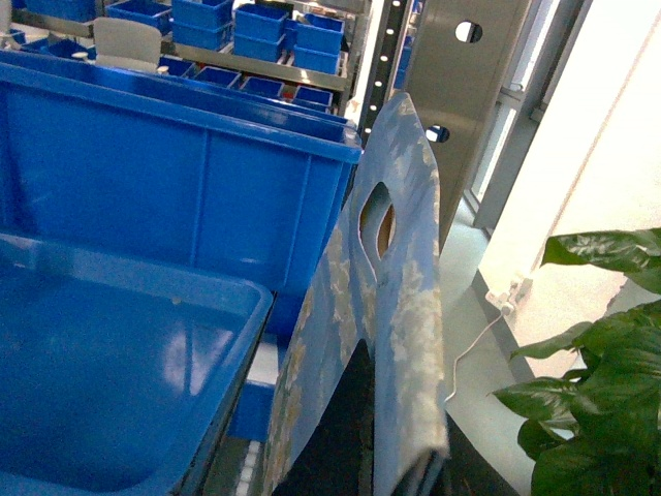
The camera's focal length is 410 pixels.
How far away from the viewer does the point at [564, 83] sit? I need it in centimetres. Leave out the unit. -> 152.8
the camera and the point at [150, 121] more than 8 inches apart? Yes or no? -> yes
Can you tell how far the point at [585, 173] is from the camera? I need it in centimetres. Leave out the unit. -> 135.5
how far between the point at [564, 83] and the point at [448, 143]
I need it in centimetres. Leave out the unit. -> 163.3
